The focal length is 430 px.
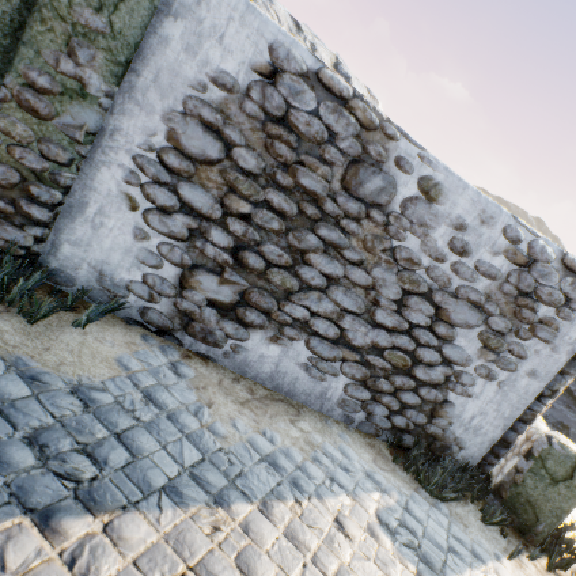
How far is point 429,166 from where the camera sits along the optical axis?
4121 mm

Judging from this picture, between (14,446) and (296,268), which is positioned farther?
(296,268)

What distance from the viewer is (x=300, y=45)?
3.74 meters

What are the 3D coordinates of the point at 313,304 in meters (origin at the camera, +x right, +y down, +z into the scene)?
(0.27, 0.18, 4.48)

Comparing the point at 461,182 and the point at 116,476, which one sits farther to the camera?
the point at 461,182

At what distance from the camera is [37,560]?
207cm

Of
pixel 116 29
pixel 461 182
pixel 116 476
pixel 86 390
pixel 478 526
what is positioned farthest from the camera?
pixel 478 526

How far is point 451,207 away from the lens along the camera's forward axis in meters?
4.27

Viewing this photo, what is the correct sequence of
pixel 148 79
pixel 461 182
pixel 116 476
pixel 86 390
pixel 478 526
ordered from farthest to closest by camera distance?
pixel 478 526, pixel 461 182, pixel 148 79, pixel 86 390, pixel 116 476

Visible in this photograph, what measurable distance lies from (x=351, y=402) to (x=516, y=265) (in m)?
2.36

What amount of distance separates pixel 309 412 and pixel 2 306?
304 cm

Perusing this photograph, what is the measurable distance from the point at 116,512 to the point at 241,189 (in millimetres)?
2734

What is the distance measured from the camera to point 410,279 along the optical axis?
14.7 feet

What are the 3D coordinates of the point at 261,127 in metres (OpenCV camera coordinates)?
(-0.22, -1.41, 3.89)

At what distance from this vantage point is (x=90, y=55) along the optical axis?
348 cm

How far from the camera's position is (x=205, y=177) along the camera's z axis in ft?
13.1

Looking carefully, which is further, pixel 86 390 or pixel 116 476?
pixel 86 390

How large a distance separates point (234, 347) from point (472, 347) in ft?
8.76

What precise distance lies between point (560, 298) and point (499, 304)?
715mm

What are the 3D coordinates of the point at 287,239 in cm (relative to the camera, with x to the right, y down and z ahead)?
(1, -46, 424)

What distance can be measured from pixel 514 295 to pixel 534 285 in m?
0.24

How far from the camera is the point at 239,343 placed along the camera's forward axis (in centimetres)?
455

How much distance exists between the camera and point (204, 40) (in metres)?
3.63
